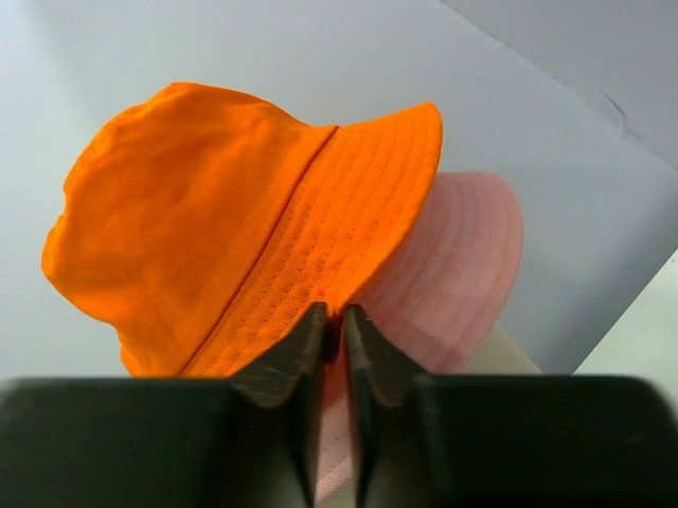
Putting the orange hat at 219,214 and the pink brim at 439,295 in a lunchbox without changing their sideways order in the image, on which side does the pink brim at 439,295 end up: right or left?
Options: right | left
right
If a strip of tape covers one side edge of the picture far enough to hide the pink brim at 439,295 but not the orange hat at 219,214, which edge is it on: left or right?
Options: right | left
right
